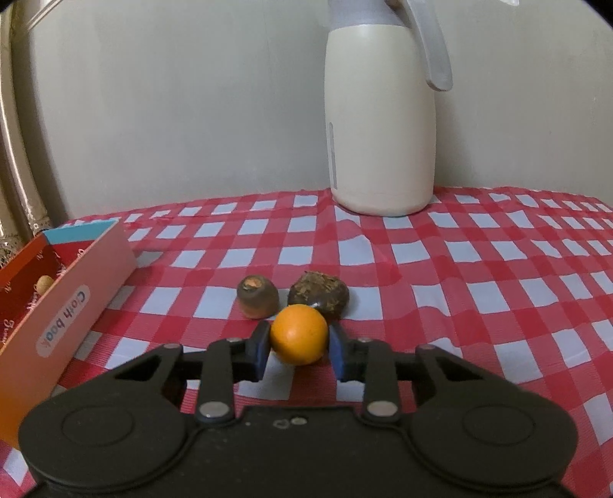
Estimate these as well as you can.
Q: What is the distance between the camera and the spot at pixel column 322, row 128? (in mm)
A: 384 mm
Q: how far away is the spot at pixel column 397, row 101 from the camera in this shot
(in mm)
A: 232 mm
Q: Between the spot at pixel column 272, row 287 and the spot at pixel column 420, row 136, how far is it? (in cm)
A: 21.3 cm
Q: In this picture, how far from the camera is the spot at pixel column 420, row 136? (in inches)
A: 10.1 in
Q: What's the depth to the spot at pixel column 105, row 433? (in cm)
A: 4.0 cm
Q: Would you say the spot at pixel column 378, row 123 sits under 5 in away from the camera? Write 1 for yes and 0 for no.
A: 0
